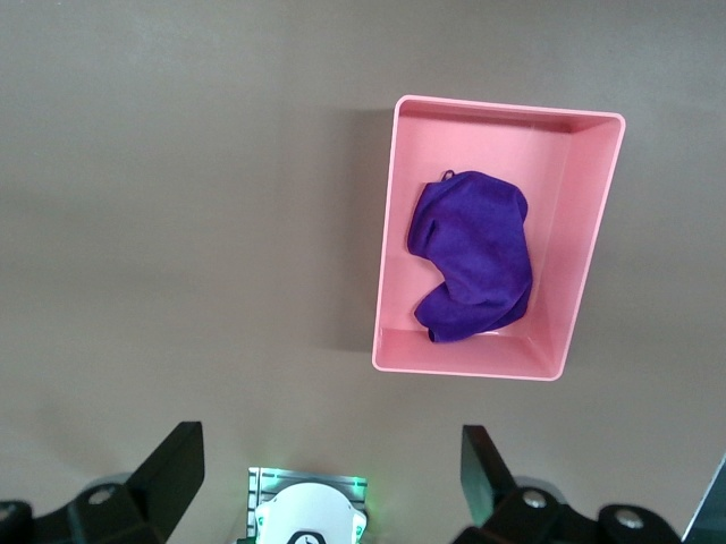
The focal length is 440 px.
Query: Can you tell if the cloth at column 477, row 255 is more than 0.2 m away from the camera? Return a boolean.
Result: True
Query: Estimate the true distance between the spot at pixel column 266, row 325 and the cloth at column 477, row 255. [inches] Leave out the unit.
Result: 12.4
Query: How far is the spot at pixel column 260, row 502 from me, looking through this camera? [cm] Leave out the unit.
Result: 75.7
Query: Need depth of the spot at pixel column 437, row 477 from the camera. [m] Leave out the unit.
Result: 0.739
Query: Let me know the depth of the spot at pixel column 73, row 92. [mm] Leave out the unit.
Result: 535
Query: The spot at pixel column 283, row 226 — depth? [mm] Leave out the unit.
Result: 592
